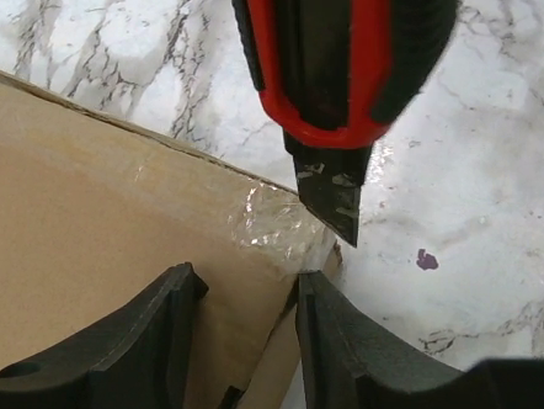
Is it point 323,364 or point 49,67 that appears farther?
point 49,67

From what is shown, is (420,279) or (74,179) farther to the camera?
(420,279)

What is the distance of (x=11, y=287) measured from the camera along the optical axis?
158 mm

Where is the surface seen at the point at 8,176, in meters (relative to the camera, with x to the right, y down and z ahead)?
(-0.095, -0.010, 0.173)

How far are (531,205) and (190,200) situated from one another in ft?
0.462

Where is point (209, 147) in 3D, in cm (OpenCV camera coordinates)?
(-3.0, -2.8, 23.6)

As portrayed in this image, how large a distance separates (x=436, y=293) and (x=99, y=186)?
0.135 metres

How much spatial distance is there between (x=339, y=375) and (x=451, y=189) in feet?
0.492

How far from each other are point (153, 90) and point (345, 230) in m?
0.163

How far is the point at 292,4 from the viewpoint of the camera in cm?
7.3

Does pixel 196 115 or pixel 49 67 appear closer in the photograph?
pixel 196 115

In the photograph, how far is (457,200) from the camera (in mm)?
206

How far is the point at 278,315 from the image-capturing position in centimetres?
13.7

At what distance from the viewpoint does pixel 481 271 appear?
0.635 ft

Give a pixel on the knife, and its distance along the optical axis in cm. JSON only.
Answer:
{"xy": [350, 30], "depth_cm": 6.8}

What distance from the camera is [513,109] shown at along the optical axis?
21.6cm

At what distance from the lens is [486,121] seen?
21.6 centimetres

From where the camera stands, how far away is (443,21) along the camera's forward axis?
63mm
